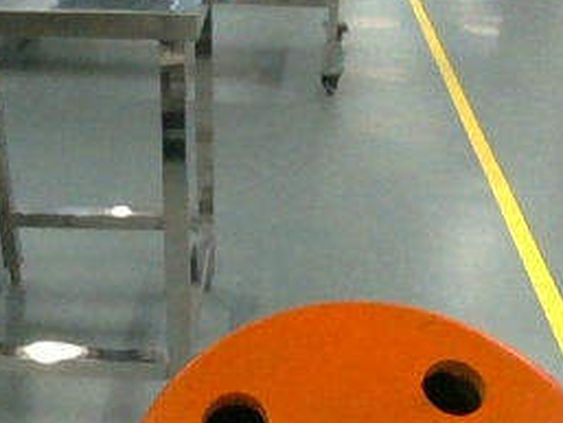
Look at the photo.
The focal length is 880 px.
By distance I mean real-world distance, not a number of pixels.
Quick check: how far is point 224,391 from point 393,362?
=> Around 14 mm
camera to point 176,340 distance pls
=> Around 1450 mm
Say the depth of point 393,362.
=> Around 74 mm
